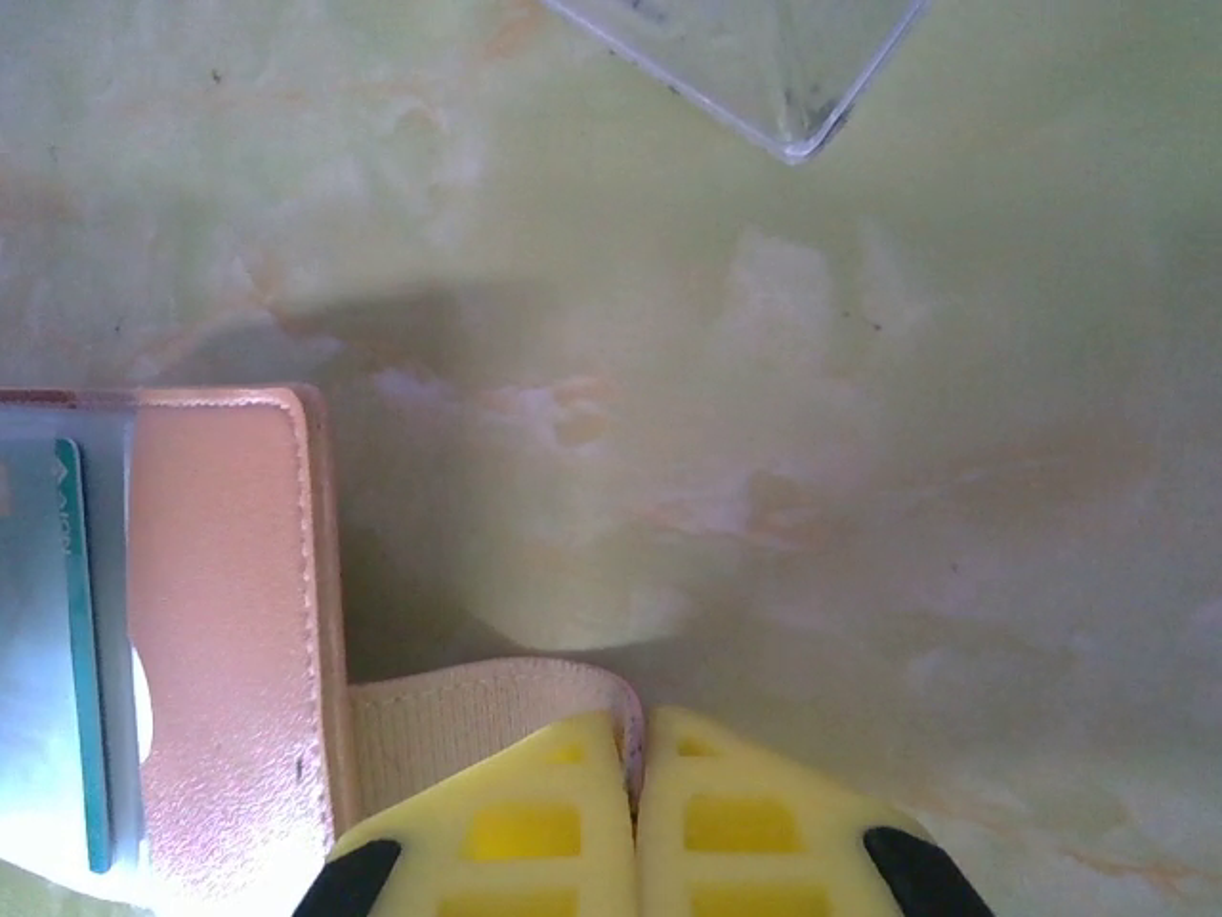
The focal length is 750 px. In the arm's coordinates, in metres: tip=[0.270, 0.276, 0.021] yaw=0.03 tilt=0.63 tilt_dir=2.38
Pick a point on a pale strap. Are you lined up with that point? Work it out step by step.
Pale strap: pixel (468, 717)
Spot straight below the gripper: (658, 728)
Gap right in the image ≈ -0.029 m
Gap up in the image ≈ -0.001 m
Image right, in the arm's axes = (cos(yaw), sin(yaw)) = (cos(0.03), sin(0.03)) = (1.000, 0.030)
Image up, in the arm's axes = (-sin(yaw), cos(yaw)) = (-0.030, 1.000)
Move = gap right × image right + gap up × image up = -0.029 × (1.000, 0.030) + (-0.001) × (-0.030, 1.000) = (-0.029, -0.002) m
Goal = tip + move = (0.270, 0.276) + (-0.029, -0.002) = (0.241, 0.274) m
Length of the move = √((-0.029)² + (-0.002)²) = 0.029 m
Lined up (within 0.02 m)? 0.029 ≥ 0.02, so no
